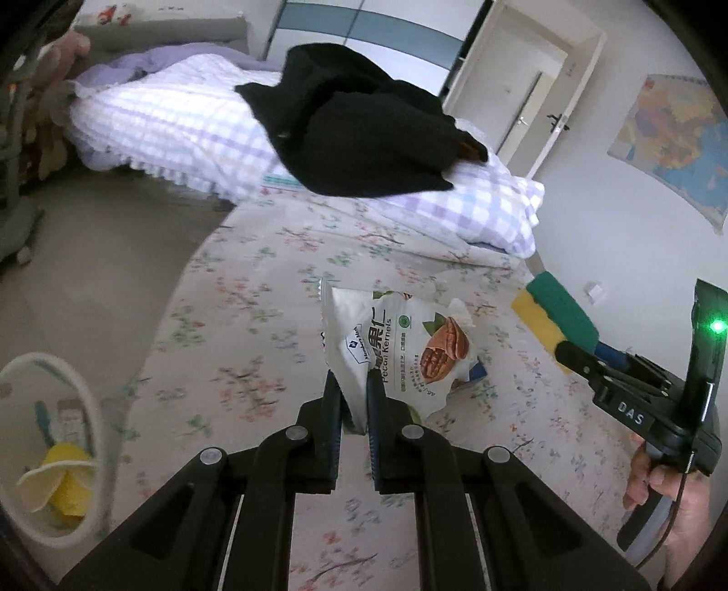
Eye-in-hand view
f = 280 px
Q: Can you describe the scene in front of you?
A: You are in a bedroom, facing a surface with a floral cover and a bed with checked bedding behind it. A white packet is at your gripper's fingers, and a person's hand holds another black gripper on the right. There is also an open door and a colorful map on the wall.
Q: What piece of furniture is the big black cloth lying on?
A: Bed
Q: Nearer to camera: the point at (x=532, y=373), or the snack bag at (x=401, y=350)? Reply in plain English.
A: Closer: the snack bag at (x=401, y=350)
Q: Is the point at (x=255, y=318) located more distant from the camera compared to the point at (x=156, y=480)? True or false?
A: True
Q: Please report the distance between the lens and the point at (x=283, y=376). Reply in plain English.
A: Close to 8.2 in.
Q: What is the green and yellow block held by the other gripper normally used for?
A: It looks like a sponge, which is normally used for scrubbing and cleaning dishes or surfaces.
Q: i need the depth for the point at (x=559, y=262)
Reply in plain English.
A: It's 49.0 in away.
